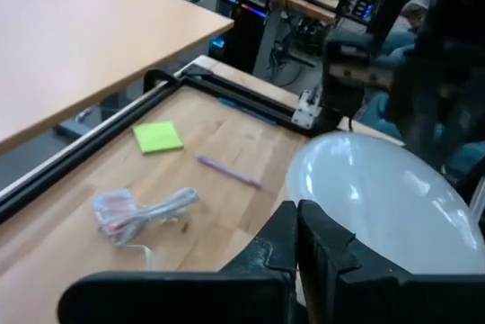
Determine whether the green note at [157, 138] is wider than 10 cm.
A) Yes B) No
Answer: B) No
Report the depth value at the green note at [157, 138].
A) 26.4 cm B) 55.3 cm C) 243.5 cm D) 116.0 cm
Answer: B) 55.3 cm
